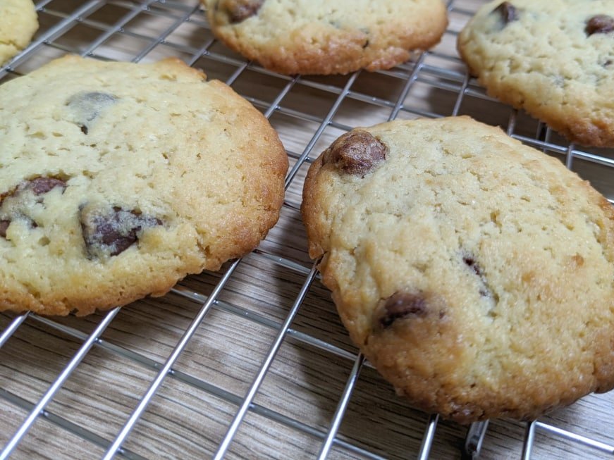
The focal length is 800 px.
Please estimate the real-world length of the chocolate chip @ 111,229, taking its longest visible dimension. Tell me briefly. Roughly 0.015 meters.
